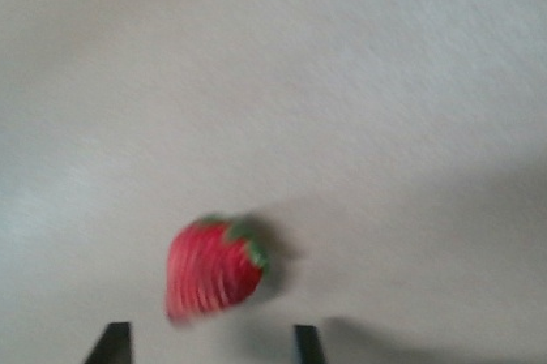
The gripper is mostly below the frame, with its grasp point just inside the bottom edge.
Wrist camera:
What translation of the gripper, in its own frame, lands the fingertips on the red strawberry at (216, 260)?
Answer:
Approximately 0.1 cm right, 3.1 cm up and 0.0 cm forward.
